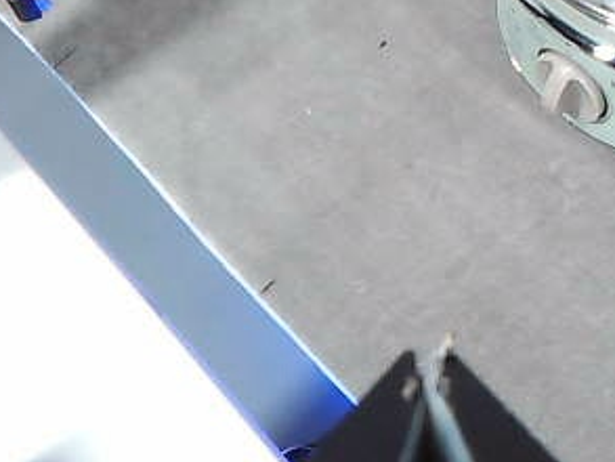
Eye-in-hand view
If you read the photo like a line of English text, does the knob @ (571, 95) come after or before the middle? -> after
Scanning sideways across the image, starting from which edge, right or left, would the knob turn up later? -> left
